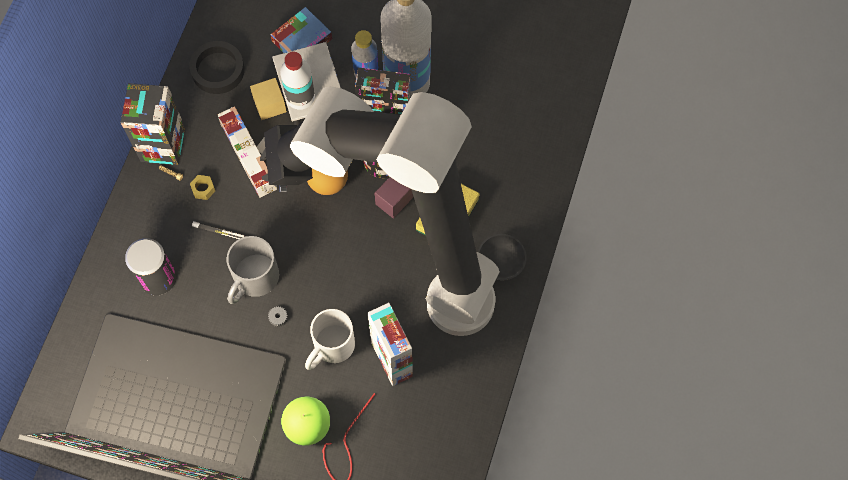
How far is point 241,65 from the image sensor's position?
91.42 inches

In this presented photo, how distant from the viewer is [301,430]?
2034 mm

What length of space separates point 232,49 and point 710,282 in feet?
4.46

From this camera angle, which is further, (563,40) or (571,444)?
(571,444)

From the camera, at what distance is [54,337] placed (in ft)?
7.08

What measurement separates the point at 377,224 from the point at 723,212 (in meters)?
1.20

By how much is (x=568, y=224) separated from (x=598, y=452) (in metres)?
0.57

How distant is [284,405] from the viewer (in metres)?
2.12

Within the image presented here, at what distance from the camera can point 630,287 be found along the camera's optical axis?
3.03 m

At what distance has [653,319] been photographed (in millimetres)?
2999

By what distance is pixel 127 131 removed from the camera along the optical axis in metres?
2.15

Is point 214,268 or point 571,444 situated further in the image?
point 571,444

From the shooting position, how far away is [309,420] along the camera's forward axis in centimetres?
203.6

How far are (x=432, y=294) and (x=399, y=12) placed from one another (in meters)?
0.48

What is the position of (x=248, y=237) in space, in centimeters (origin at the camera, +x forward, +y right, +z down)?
(213.0, -30.4, -0.4)

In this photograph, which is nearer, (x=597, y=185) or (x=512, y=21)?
(x=512, y=21)

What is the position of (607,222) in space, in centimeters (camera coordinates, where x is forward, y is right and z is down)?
(308.7, 46.0, -4.4)
